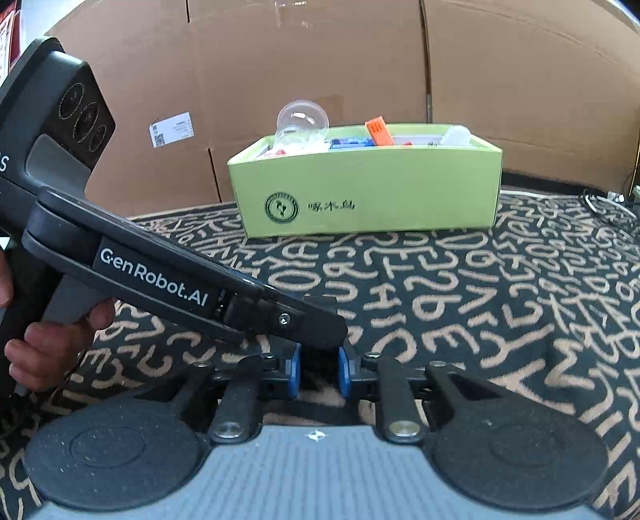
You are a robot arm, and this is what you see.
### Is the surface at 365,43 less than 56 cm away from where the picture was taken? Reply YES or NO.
YES

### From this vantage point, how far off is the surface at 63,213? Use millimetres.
64 mm

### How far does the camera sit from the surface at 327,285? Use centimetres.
23.6 cm

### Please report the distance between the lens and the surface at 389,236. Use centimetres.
29.9 cm

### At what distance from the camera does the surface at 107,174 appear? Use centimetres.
43.6 cm

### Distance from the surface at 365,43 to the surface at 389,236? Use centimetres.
28.5 cm

